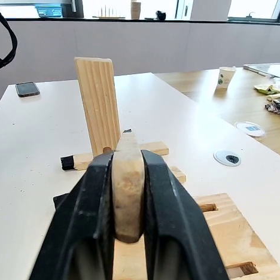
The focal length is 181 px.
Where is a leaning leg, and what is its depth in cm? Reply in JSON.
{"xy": [99, 105], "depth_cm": 19.5}
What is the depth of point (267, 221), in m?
0.295
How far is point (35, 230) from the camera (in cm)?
28.4
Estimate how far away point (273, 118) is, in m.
0.619
